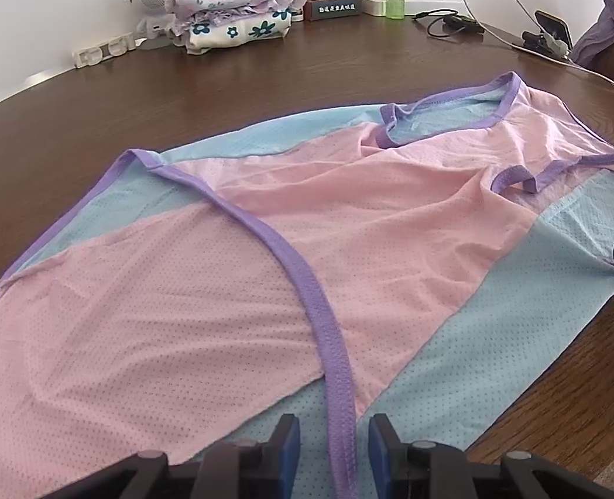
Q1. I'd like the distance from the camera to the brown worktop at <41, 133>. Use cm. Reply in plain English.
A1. Roughly 42.0 cm.

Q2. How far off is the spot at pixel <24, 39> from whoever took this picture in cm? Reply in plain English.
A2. I'd estimate 55.5 cm.

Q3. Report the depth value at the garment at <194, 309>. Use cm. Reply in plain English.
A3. Estimated at 21.3 cm.

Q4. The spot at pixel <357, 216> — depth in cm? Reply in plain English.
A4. I'd estimate 25.9 cm.

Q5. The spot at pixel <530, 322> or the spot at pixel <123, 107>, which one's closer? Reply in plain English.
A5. The spot at pixel <530, 322> sits closer.

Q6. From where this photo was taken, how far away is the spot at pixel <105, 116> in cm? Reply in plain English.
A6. Around 42.4 cm.

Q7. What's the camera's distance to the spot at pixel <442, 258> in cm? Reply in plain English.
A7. I'd estimate 23.2 cm.

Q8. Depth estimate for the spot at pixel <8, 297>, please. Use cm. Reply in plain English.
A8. About 22.7 cm.

